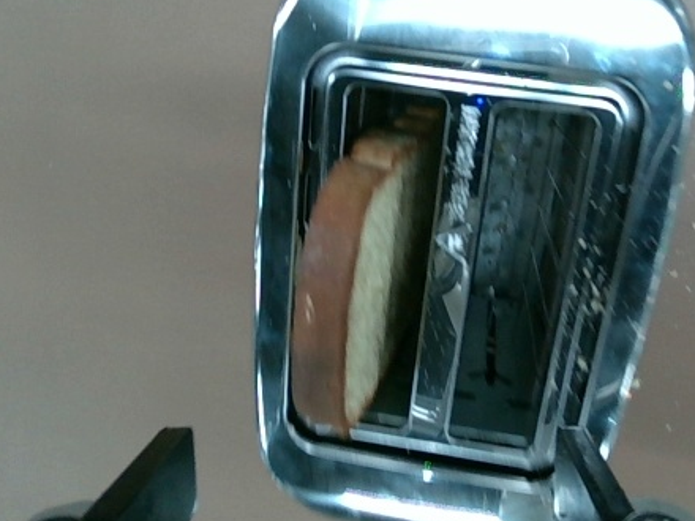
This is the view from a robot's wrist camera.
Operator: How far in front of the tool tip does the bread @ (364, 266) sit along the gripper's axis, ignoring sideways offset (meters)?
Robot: 0.041 meters
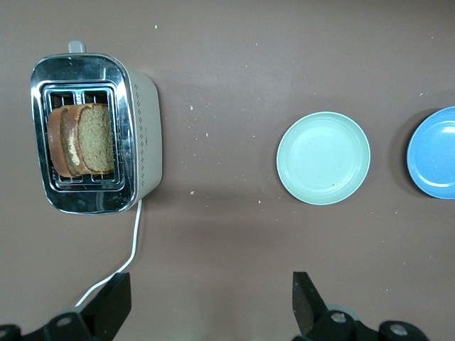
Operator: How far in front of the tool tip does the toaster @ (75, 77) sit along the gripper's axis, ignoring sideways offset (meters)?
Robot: 0.257 meters
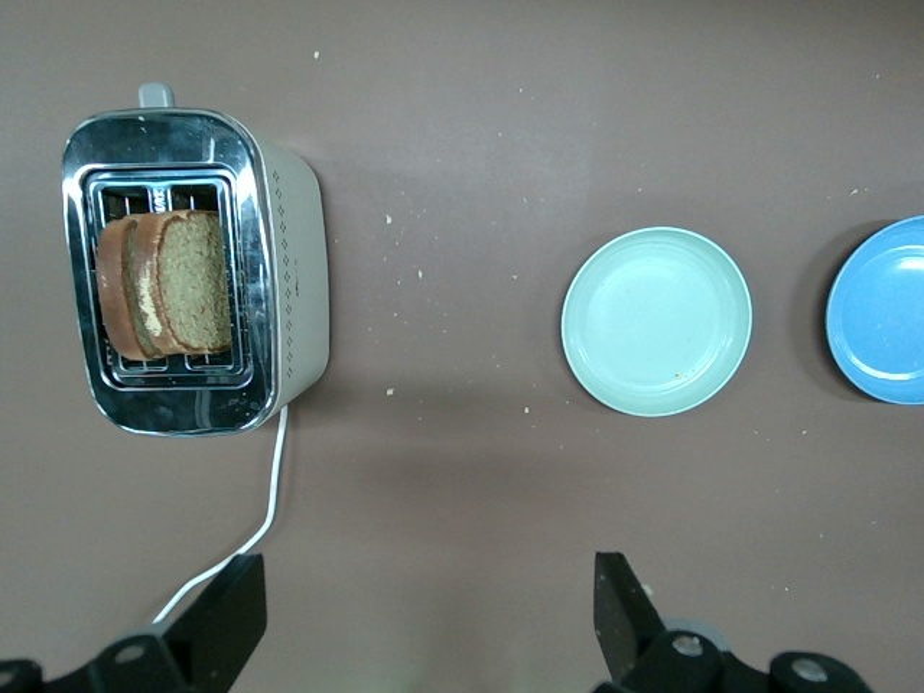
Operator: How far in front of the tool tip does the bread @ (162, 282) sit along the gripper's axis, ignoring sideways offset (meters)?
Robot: 0.223 meters
